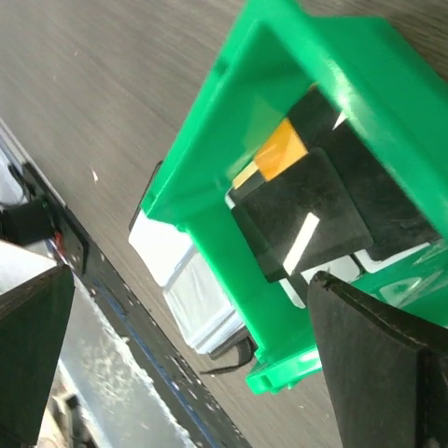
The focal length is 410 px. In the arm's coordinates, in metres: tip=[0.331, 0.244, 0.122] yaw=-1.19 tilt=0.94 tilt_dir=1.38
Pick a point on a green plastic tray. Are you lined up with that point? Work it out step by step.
Green plastic tray: pixel (381, 105)
Going straight down, the gripper lands at: (328, 215)
Offset right in the picture ≈ 0.046 m
Offset up in the picture ≈ 0.063 m
Picture right, in the arm's axes = (cos(yaw), sin(yaw)) = (cos(-1.19), sin(-1.19)) = (0.372, -0.928)
Picture up, in the arm's axes = (-sin(yaw), cos(yaw)) = (0.928, 0.372)
Move = offset right · picture right + offset up · picture up = 0.046 · (0.372, -0.928) + 0.063 · (0.928, 0.372) = (0.076, -0.019) m
Target = tip + move = (0.331, 0.244) + (0.076, -0.019) = (0.407, 0.225) m
Length of the move = √(0.076² + (-0.019)²) = 0.078 m
Lined up (within 0.02 m)? 0.078 ≥ 0.02, so no
